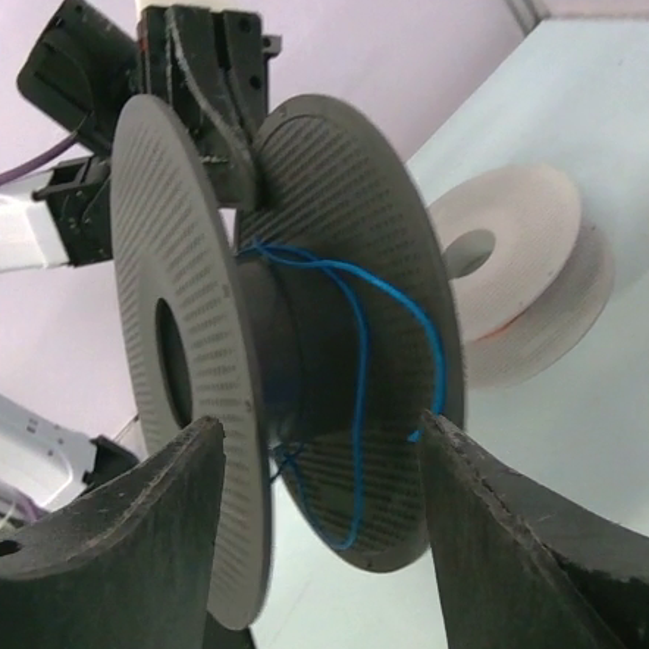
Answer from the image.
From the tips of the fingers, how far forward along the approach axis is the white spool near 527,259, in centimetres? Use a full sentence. Along the tool axis, the white spool near 527,259 sits beyond the tool tip by 28.0 centimetres.
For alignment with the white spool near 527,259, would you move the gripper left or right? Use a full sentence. With the gripper as reference, the white spool near 527,259 sits to the right.
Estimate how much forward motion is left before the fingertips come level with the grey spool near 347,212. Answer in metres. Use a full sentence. The forward distance from the fingertips along the gripper's axis to the grey spool near 347,212 is 0.103 metres.
